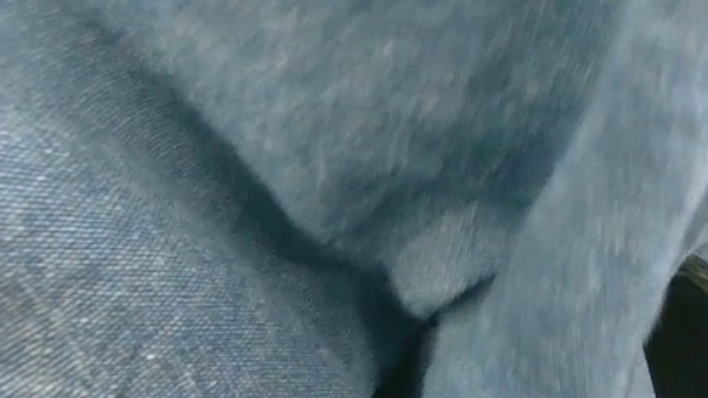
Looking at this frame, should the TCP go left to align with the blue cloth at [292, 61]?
Yes.
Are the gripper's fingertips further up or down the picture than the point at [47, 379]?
Up.
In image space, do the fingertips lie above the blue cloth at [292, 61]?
No.
